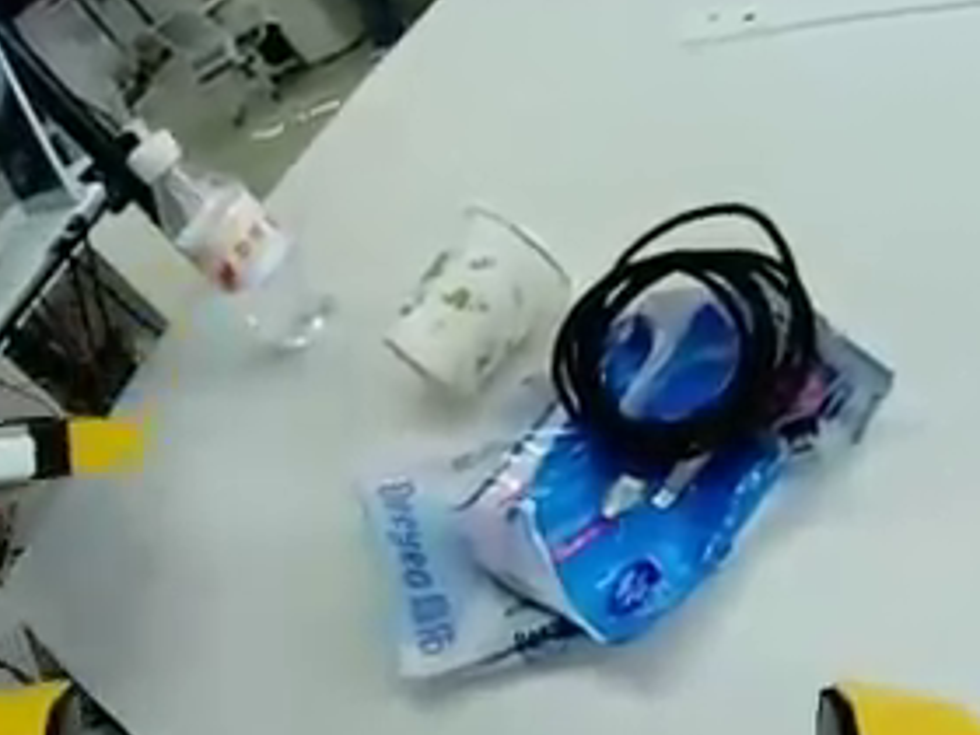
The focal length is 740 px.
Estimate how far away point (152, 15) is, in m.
4.56
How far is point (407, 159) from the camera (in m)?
0.63
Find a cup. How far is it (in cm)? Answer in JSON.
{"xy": [491, 285], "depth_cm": 34.6}
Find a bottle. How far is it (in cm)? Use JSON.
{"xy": [211, 215], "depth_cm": 44.2}
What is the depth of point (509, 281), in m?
0.35
